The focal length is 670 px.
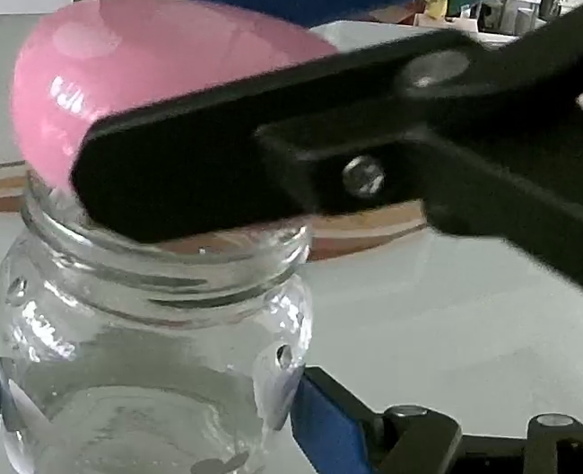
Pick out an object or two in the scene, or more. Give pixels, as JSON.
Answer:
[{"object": "clear glass bottle", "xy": [141, 319]}, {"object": "pink spotted cap", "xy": [131, 74]}]

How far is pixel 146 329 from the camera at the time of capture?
115 millimetres

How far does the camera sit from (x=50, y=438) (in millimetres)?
125

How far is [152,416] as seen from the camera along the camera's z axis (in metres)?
0.124

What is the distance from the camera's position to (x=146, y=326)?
114 millimetres

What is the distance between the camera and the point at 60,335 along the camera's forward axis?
11.6cm

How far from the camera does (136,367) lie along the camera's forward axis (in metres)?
0.118

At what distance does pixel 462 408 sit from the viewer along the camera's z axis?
224 mm

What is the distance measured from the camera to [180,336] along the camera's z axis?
0.384ft
